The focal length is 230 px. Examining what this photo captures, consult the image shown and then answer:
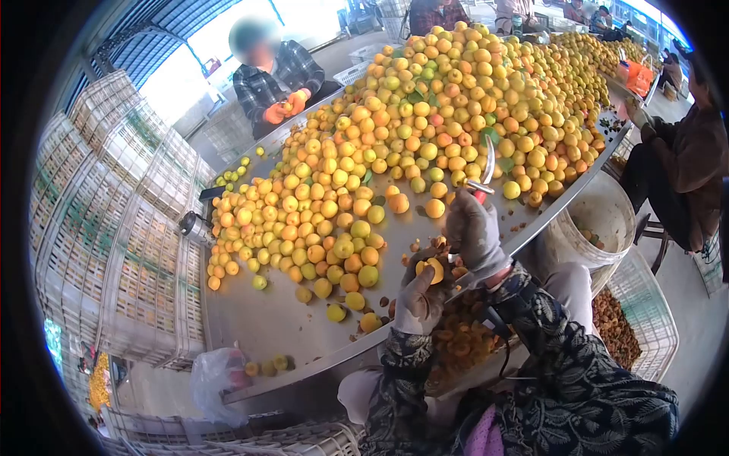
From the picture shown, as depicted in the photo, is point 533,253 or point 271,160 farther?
point 271,160

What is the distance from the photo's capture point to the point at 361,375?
37.0 cm

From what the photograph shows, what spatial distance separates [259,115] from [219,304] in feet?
2.926

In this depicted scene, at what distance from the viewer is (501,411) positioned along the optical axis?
22.1cm

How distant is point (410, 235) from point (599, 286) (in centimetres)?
61.4

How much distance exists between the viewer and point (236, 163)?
954 mm

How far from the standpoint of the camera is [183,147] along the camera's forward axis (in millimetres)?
860

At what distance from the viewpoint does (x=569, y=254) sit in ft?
1.734

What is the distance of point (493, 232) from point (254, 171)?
106.4cm

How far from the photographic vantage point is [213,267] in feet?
2.138

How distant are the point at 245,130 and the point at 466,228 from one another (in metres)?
1.662

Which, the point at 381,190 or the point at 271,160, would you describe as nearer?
the point at 381,190

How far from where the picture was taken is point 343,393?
35.4 cm

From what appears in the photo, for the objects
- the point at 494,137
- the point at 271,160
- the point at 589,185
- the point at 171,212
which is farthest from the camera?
the point at 271,160

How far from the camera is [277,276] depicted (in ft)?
1.996

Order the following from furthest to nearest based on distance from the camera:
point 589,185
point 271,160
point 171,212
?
point 271,160, point 171,212, point 589,185

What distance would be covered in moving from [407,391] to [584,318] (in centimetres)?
35.9

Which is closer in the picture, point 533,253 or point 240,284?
point 240,284

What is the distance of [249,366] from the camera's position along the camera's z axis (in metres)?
0.461

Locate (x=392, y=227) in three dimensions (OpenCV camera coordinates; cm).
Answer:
(2.4, -0.8, 61.7)

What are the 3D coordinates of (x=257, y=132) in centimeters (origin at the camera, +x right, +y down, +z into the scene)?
(-67.2, -52.2, 103.3)

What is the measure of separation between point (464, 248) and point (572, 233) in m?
0.430

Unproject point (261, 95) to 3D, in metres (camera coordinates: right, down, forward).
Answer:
(-0.639, -0.705, 0.954)
